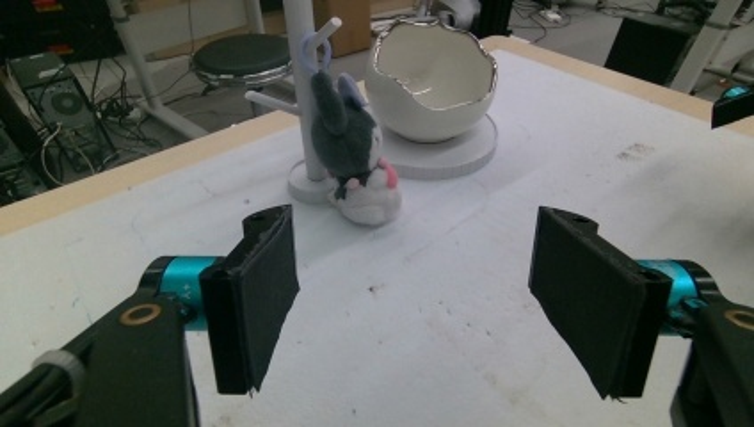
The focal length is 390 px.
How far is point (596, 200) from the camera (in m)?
0.37
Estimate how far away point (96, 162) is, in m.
1.44
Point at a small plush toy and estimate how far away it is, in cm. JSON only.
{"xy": [347, 134], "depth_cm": 28.6}
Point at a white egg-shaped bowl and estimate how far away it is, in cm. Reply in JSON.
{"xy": [431, 80], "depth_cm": 44.5}
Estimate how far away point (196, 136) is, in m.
1.53
